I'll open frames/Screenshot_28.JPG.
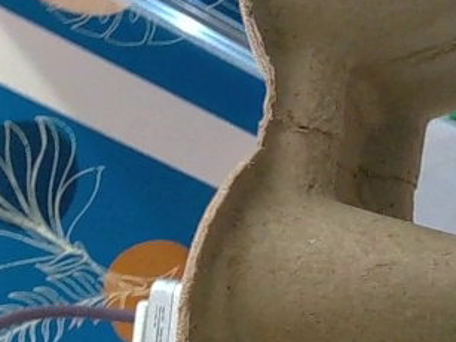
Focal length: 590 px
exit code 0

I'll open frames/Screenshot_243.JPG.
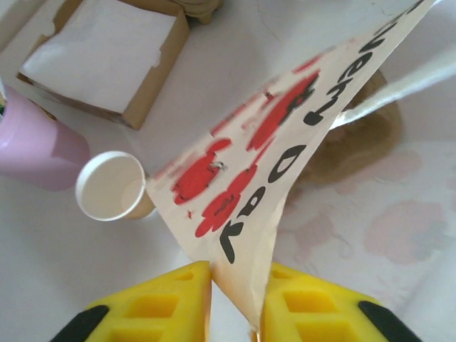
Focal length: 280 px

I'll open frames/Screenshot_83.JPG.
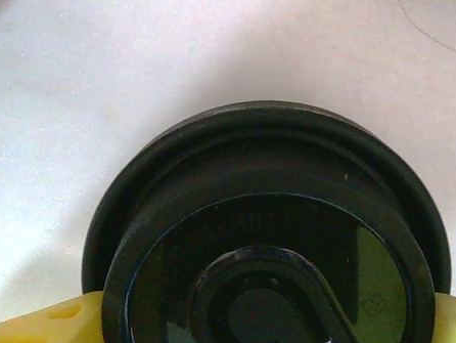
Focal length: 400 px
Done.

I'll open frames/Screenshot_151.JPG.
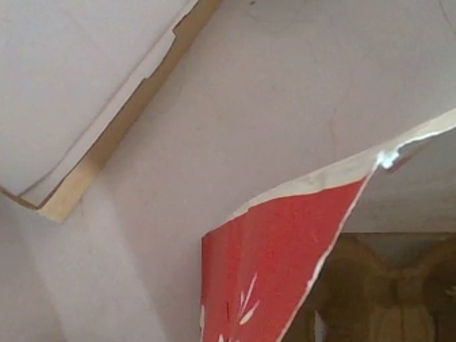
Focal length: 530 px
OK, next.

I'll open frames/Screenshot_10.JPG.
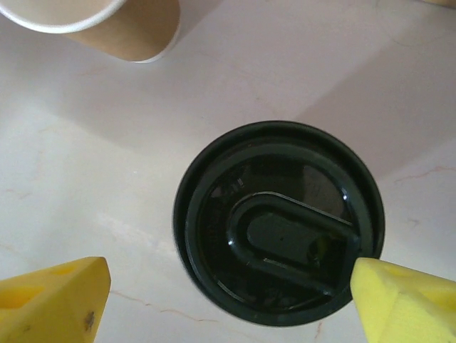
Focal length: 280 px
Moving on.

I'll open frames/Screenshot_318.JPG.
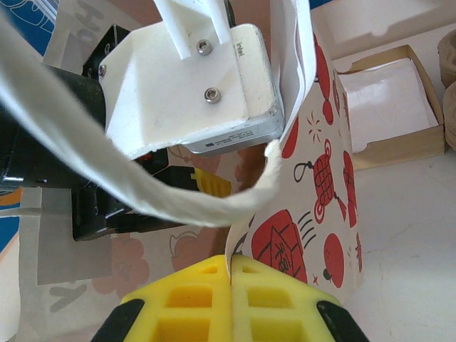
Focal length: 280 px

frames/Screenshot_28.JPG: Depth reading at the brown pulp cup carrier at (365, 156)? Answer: The brown pulp cup carrier at (365, 156) sits about 15.1 cm away.
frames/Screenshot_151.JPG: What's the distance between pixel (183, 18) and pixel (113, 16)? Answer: Best guess: 4.9 cm.
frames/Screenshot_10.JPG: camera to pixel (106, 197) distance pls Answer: I'd say 22.6 cm.
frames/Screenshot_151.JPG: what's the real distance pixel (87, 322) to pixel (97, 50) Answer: It's about 15.9 cm.
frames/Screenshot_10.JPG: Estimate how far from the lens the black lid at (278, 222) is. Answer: That's 11.5 cm.
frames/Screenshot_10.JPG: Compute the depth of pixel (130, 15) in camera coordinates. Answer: Roughly 13.9 cm.
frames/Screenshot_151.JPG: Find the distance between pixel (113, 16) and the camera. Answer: The camera is 31.5 cm from pixel (113, 16).
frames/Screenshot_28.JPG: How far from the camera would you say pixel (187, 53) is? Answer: Around 94.6 cm.
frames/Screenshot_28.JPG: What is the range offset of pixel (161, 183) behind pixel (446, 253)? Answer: 75.8 cm behind.
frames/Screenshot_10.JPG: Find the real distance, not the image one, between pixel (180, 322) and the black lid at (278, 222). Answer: Around 16.0 cm.
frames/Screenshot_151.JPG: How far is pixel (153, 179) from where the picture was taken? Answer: Its depth is about 32.7 cm.
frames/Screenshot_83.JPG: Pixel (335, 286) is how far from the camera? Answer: 8.2 cm or so.
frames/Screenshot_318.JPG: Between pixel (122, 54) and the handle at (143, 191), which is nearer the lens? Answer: The handle at (143, 191), by the look of it.
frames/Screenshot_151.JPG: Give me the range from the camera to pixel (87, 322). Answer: Looks like 30.6 cm.
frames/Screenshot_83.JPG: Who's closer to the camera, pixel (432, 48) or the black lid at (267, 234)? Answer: The nearer one is the black lid at (267, 234).
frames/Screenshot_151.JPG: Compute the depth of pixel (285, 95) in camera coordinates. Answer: Maybe 34.5 cm.
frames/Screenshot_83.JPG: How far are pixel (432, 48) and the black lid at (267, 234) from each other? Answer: 8.3 cm
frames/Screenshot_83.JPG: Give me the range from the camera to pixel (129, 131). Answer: Looks like 13.0 cm.
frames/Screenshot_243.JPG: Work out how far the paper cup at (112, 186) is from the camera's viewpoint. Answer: The paper cup at (112, 186) sits about 39.8 cm away.
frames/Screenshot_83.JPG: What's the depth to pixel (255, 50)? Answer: Roughly 12.2 cm.
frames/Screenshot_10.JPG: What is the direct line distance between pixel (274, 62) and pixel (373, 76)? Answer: Somewhere around 7.0 cm.
